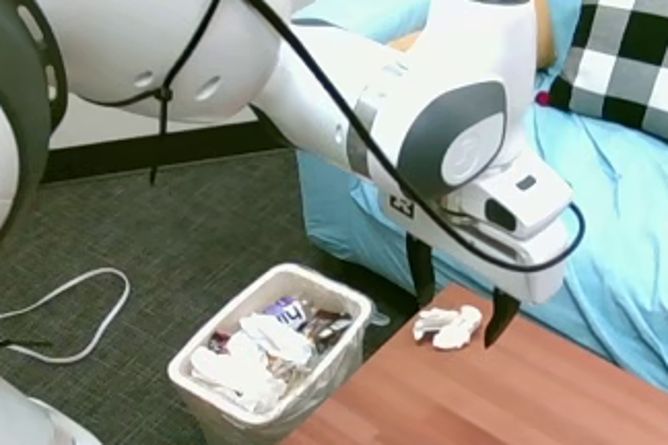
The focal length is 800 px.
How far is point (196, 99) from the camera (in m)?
0.368
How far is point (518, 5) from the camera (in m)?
0.568
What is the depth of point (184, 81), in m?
0.356
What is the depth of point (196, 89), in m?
0.360
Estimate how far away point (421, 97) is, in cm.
54.0
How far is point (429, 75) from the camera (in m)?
0.548
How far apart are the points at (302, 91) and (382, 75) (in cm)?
6.4
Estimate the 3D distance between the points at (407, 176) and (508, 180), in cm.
13.3
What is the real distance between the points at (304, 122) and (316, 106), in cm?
1.9
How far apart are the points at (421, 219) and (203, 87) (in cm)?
41.6
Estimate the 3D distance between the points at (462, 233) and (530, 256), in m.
0.082
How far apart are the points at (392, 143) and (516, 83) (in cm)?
12.3
